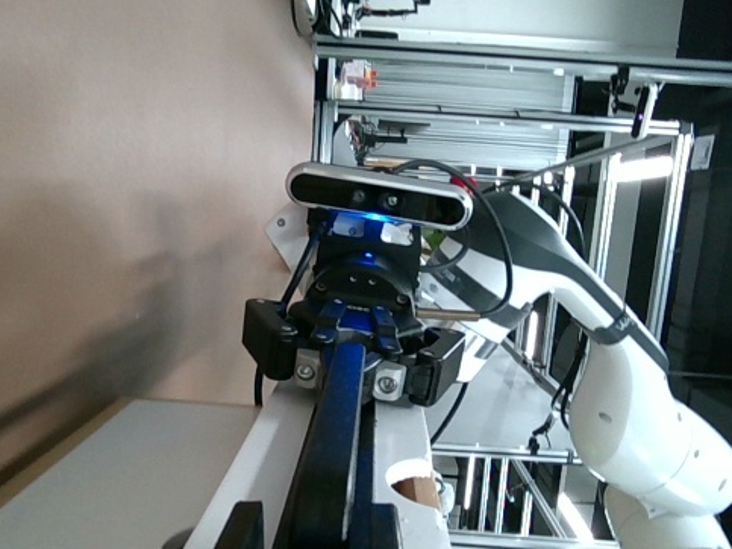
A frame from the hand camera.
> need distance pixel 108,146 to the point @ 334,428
Roughly 27.9 cm.
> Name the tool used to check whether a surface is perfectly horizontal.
A spirit level
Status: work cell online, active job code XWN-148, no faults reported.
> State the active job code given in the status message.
The active job code is XWN-148.
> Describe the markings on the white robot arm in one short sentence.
The white arm has dark grey bands along and around it.
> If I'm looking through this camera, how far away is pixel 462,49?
Roughly 133.9 cm.
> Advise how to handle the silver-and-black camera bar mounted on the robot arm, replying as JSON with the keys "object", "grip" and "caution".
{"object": "silver-and-black camera bar", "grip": "hold it gently by the edges of its casing", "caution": "avoid touching the lenses or pulling on the attached cable"}
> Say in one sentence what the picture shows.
A white robot arm with a black gripper and a camera mounted on it is seen close up, with metal frames and lights in the background.
